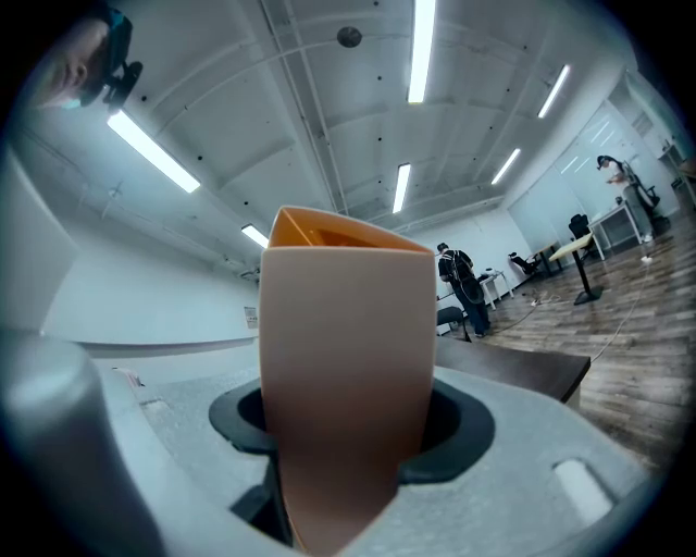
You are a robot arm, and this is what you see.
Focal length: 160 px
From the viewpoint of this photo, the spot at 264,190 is 250.6 cm away.
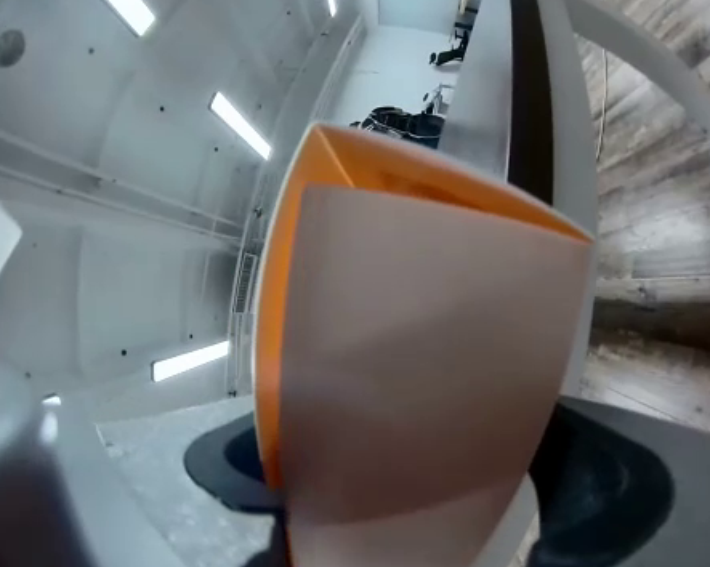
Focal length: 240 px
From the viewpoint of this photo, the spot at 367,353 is 10.8 cm away.
